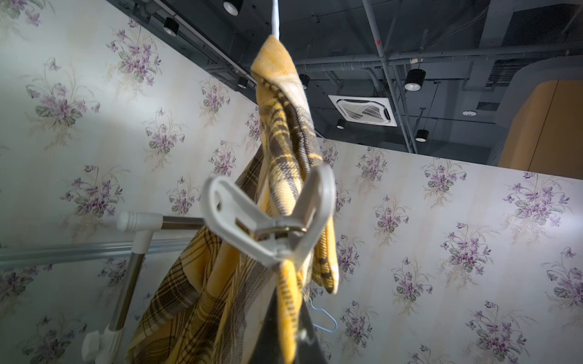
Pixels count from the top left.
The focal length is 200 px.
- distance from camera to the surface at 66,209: 49 centimetres
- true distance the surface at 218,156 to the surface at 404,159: 70 centimetres
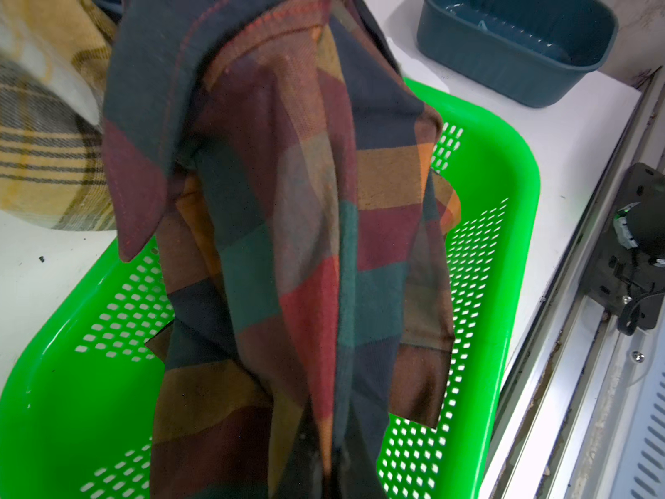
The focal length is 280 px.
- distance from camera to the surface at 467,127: 26 centimetres
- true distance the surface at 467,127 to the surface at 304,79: 23 centimetres
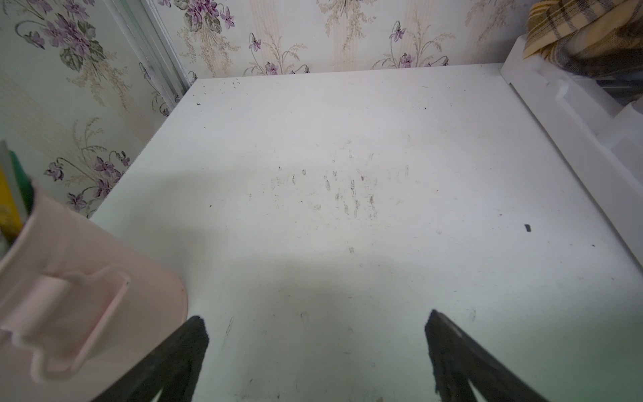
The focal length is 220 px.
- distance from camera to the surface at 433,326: 9 centimetres
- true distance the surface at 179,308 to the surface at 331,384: 12 centimetres
